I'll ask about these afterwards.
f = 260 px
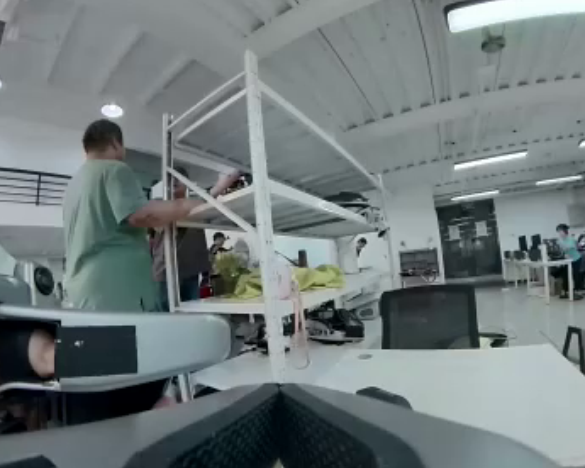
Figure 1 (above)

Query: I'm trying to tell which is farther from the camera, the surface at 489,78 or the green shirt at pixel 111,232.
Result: surface at 489,78
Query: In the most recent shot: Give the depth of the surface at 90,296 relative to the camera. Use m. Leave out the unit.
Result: 0.88
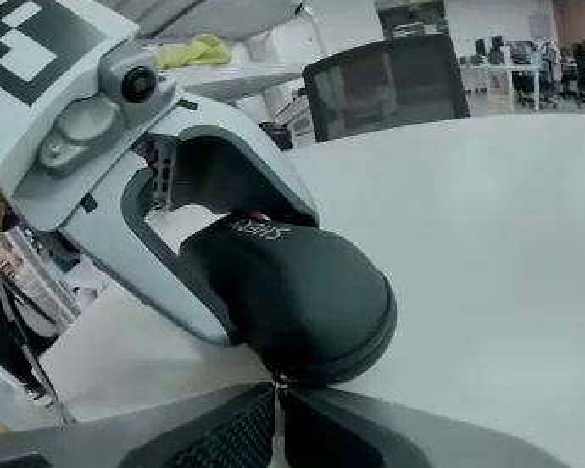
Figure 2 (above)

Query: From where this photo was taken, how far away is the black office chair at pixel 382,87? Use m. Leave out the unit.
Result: 0.74
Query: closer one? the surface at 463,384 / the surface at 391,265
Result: surface at 463,384
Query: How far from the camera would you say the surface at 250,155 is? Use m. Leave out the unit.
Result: 0.15
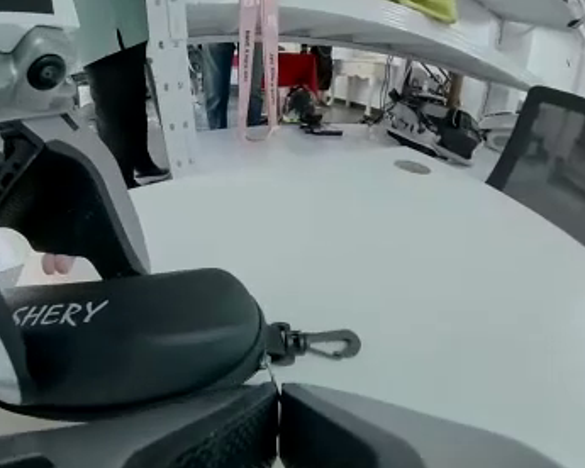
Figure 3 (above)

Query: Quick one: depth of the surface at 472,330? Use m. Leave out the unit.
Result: 0.16
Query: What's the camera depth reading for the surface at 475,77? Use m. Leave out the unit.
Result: 1.26
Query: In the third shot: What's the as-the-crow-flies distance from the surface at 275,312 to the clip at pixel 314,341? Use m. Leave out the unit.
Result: 0.03
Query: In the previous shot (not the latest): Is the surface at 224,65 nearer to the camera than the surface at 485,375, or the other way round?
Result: surface at 485,375
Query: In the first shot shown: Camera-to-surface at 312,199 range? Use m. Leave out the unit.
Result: 1.14
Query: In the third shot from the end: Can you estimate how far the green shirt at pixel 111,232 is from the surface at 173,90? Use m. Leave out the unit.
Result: 2.79
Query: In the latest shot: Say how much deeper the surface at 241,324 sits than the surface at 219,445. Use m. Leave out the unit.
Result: 0.04
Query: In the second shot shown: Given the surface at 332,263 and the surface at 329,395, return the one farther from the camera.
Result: surface at 332,263
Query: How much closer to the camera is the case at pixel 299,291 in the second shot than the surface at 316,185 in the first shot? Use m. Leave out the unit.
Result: 2.21
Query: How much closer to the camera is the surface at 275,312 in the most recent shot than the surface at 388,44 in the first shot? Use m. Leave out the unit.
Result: 1.78
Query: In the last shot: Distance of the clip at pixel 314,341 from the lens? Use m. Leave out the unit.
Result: 0.15
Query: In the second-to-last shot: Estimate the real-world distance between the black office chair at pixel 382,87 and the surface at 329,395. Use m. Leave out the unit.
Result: 0.89
